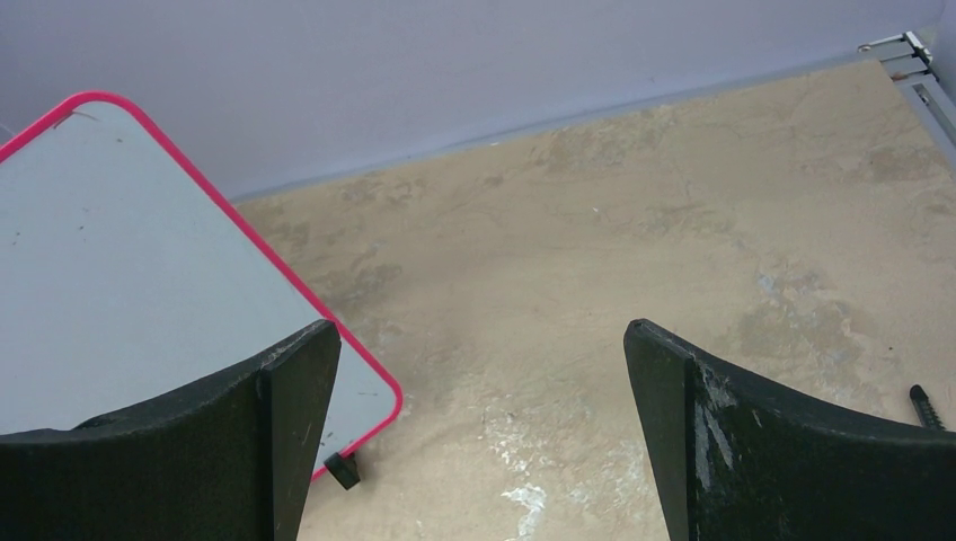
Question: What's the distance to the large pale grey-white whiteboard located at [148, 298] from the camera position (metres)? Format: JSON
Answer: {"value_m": 0.334}

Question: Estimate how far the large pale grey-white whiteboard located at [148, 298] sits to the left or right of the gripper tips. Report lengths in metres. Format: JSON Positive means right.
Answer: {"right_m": -0.231}

